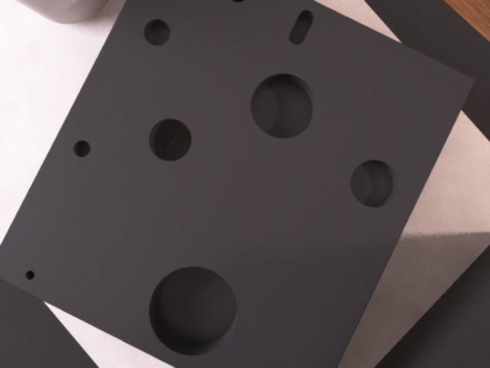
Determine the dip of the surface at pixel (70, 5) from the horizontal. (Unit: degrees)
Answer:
83 deg
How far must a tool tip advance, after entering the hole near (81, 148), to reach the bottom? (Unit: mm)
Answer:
6mm
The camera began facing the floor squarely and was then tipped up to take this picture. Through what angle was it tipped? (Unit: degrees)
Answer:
2 deg
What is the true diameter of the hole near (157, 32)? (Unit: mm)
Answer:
13mm
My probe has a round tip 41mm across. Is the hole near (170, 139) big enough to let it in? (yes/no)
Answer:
No
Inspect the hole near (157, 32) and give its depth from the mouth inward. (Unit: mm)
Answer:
6mm
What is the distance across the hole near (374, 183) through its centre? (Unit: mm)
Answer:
23mm
